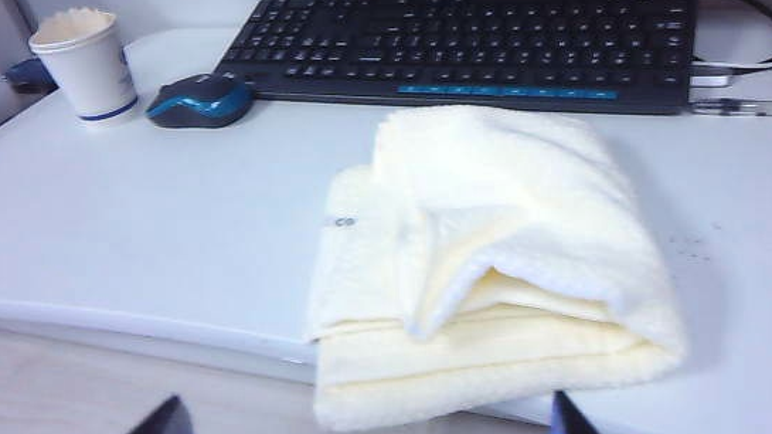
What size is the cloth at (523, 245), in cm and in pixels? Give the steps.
True size ≈ 18.1 cm
Edge pixels: (314, 282), (642, 224)
Apparent size = √((642 - 314)² + (282 - 224)²) = 333 px
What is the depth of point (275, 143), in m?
0.540
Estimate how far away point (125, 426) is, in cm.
40.0
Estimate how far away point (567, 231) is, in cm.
32.6
